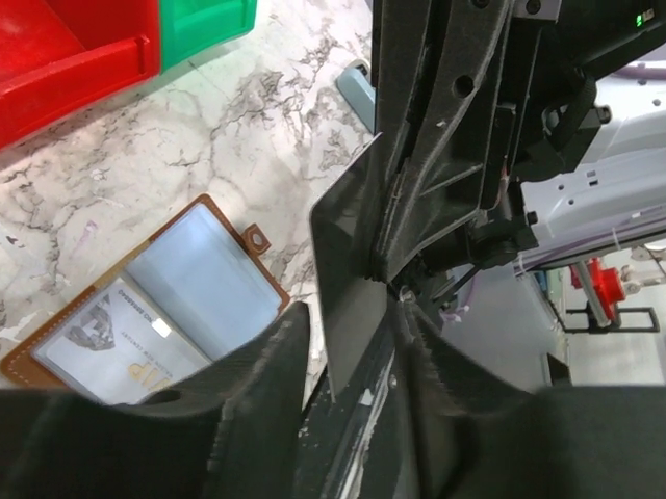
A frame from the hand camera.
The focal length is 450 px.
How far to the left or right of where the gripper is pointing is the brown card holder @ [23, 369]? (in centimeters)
Left 15.7 centimeters
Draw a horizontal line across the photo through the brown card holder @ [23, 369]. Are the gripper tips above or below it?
Above
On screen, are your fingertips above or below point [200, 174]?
Below
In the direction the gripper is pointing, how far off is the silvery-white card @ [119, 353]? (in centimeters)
3.3 centimeters
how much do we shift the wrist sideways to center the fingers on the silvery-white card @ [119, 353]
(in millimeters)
Left 130 millimeters
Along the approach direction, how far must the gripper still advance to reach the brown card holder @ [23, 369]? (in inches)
0.5 inches
